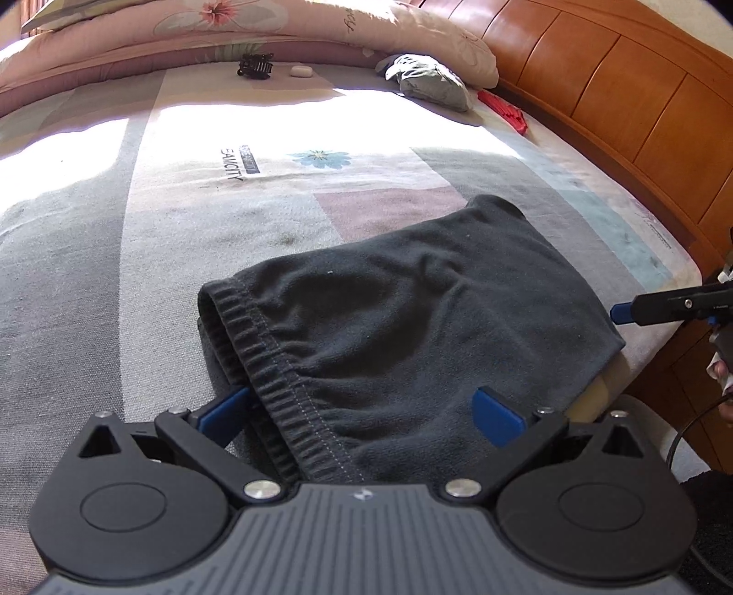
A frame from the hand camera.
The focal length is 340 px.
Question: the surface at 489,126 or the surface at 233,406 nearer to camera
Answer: The surface at 233,406.

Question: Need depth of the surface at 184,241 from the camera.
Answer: 229 millimetres.

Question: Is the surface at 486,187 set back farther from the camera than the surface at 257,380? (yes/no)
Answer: Yes.

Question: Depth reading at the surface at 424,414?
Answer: 170 millimetres.

